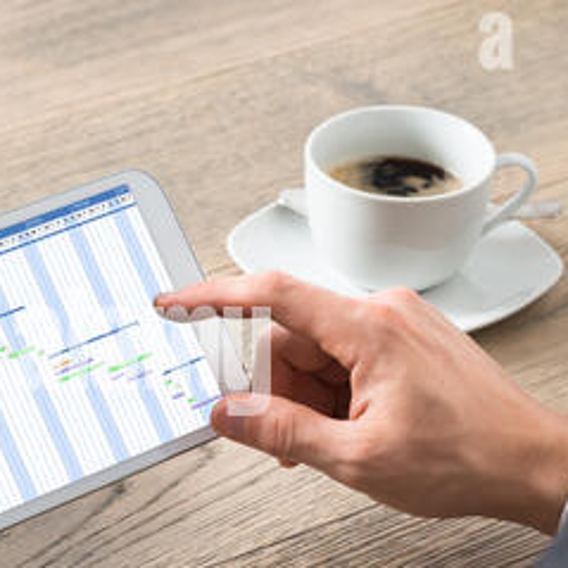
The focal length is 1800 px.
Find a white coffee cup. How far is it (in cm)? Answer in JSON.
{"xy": [395, 219], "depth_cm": 88.7}
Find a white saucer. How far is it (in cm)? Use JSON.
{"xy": [455, 298], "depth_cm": 92.9}
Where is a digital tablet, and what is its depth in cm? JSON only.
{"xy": [20, 352], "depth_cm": 83.7}
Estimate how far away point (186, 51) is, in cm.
108.2
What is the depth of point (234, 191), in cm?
99.5
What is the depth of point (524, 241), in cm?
95.6
